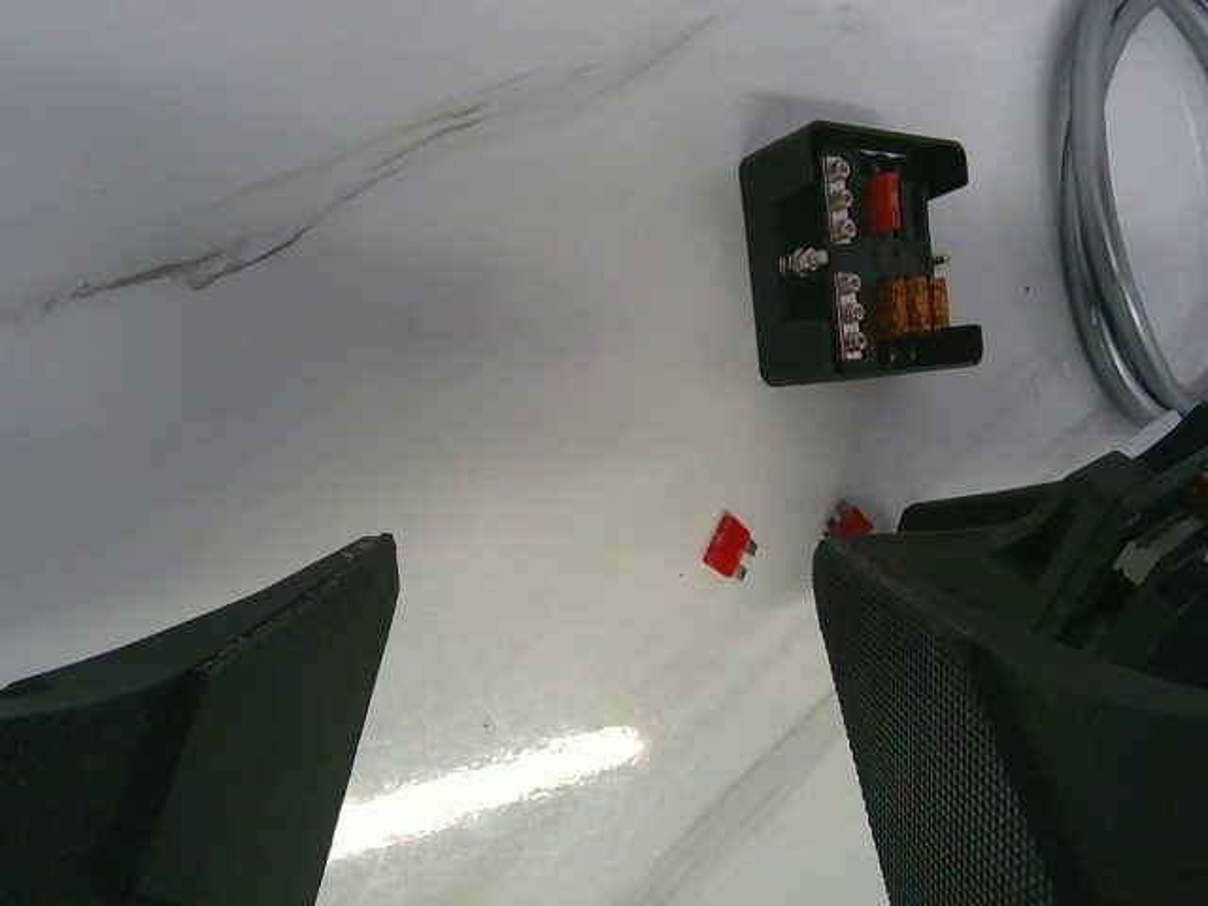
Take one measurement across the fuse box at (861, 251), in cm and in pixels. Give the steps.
Real size ≈ 8.6 cm
Edge pixels: (848, 125), (874, 377)
Apparent size = sqrt((874 - 848)^2 + (377 - 125)^2) = 253 px
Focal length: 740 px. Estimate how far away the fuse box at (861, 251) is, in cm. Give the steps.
Distance = focal length * real size / apparent size = 740 * 8.6 / 253 = 25.2 cm
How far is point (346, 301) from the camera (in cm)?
19.3
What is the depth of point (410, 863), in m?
0.201
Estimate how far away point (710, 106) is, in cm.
25.7
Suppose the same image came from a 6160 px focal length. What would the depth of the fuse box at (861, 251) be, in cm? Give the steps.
Distance = focal length * real size / apparent size = 6160 * 8.6 / 253 = 209.4 cm
